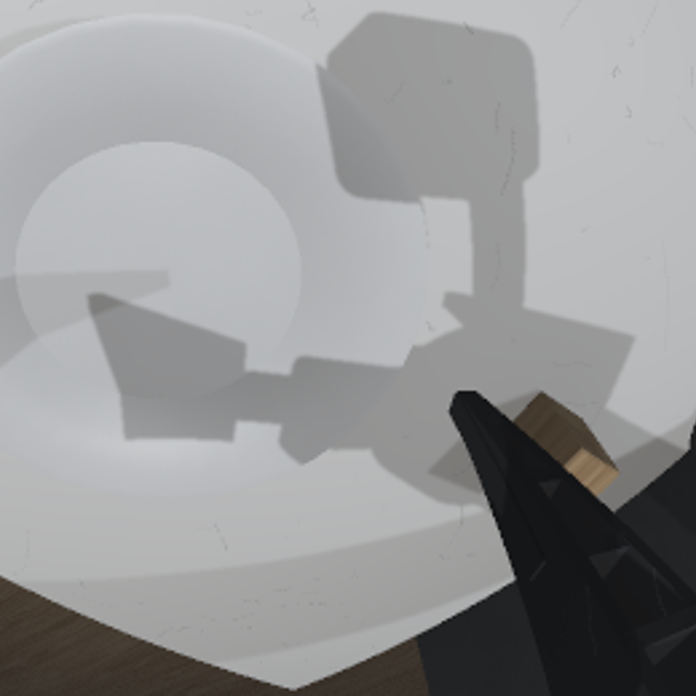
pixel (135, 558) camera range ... 22 cm
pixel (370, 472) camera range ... 21 cm
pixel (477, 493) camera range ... 24 cm
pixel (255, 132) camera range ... 12 cm
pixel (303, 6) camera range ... 12 cm
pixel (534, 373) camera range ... 20 cm
